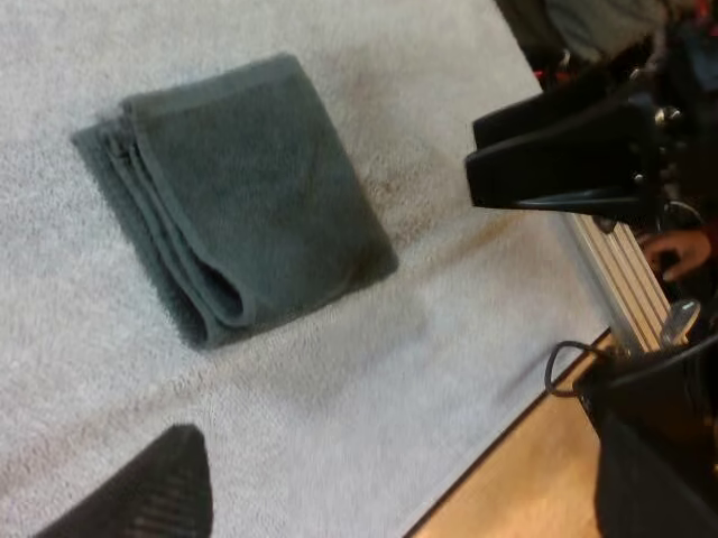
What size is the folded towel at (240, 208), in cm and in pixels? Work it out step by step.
Physical size ≈ 14.8 cm
Opposite edges: (180, 87), (294, 317)
Apparent size = √((294 − 180)² + (317 − 87)²) = 257 px
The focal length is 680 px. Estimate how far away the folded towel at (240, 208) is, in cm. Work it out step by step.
Depth = focal length × physical size / apparent size = 680 × 14.8 / 257 = 39.2 cm
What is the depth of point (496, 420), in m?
0.47
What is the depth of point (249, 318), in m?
0.37
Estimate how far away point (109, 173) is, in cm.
35.6
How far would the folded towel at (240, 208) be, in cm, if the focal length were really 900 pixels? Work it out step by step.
Depth = focal length × physical size / apparent size = 900 × 14.8 / 257 = 51.8 cm
